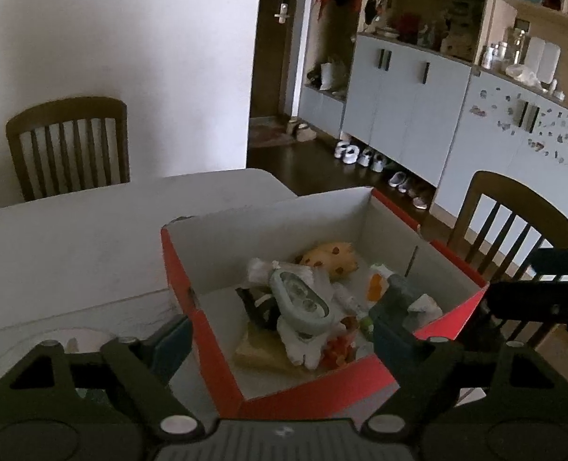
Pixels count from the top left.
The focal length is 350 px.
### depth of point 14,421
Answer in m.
0.048

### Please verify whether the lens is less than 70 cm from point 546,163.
no

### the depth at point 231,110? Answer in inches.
53.7

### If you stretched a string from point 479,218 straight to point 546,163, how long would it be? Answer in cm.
52.7

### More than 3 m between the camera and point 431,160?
no

